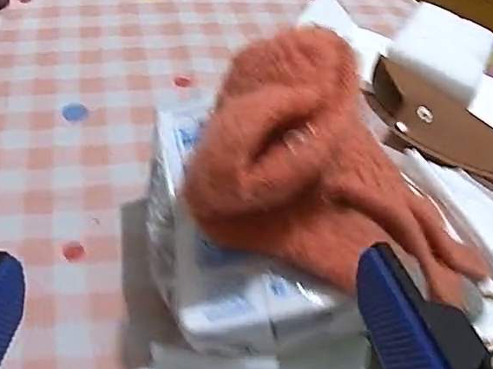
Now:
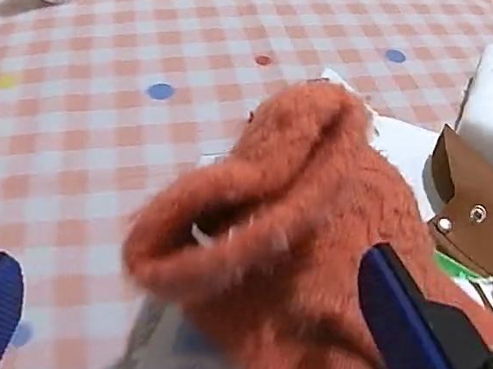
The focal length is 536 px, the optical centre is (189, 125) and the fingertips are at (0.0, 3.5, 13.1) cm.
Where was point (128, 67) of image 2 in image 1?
[46, 85]
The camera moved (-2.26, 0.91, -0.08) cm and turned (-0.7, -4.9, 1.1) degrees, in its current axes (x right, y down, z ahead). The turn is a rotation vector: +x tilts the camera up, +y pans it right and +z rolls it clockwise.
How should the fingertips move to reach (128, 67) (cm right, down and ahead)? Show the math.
Match in image 1: (46, 85)
Lens distortion: too large to triangulate
Estimated depth ≈ 32.8 cm
Right of the camera = (x - centre x) * depth / focal length = (128 - 189) * 32.8 / 536 = -3.7 cm
Down from the camera = (y - centre y) * depth / focal length = (67 - 125) * 32.8 / 536 = -3.5 cm
From the fingertips = (right, down, depth) - fingertips = (-3.7, -3.5, 32.8) - (0.0, 3.5, 13.1) = (-3.7, -7.0, 19.7) cm
Between the fingers? no
